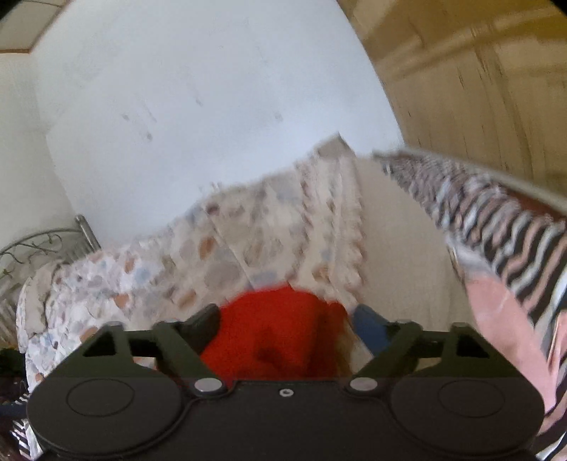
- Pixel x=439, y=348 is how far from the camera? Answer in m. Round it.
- Around 0.07 meters.
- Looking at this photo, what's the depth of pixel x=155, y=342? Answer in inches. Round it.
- I'd say 3 inches.
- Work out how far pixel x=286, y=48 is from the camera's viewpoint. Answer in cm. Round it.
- I'd estimate 116 centimeters.
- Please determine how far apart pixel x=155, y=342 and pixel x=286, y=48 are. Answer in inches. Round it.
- Around 61 inches.
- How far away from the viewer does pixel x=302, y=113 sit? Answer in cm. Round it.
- Its depth is about 131 centimeters.
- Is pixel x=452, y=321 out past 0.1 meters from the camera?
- yes
